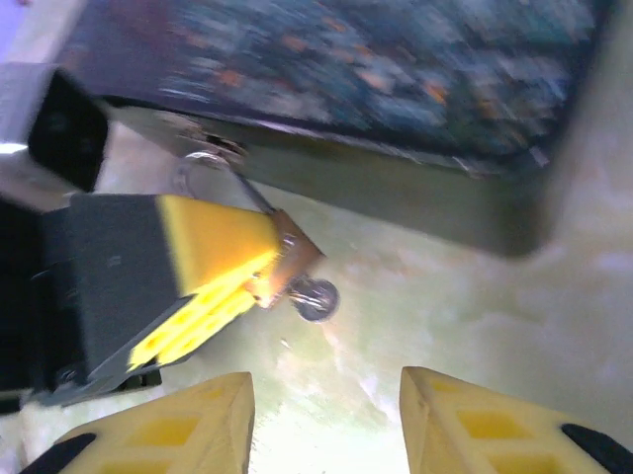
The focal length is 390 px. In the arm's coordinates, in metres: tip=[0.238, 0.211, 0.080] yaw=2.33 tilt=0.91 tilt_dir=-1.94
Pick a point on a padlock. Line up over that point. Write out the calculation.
Padlock: pixel (289, 252)
Where the gripper would land: (414, 383)
Error right in the picture ~ -0.025 m
Error up in the picture ~ 0.045 m
Picture right, in the arm's axes = (cos(yaw), sin(yaw)) = (cos(2.33), sin(2.33)) = (-0.688, 0.725)
Picture up, in the arm's axes = (-sin(yaw), cos(yaw)) = (-0.725, -0.688)
Move = error right * picture right + error up * picture up = -0.025 * (-0.688, 0.725) + 0.045 * (-0.725, -0.688) = (-0.015, -0.049) m
Target = tip + move = (0.238, 0.211) + (-0.015, -0.049) = (0.223, 0.162) m
Distance to move = sqrt((-0.015)**2 + (-0.049)**2) = 0.051 m
Lined up already (within 0.02 m)? 0.051 >= 0.02, so no
